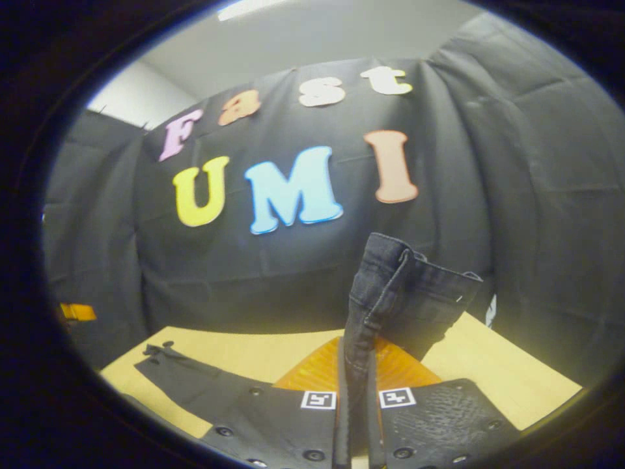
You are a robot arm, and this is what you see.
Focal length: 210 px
How far is point [232, 264] from me, looking through this camera? Tell me briefly.
=> Depth: 0.753 metres.
I'm wondering how far point [364, 198] is from point [483, 208]. Tell me briefly.
=> About 0.485 metres apart.
Depth estimate for point [282, 305], please. Tell me briefly.
=> It's about 0.722 metres away.
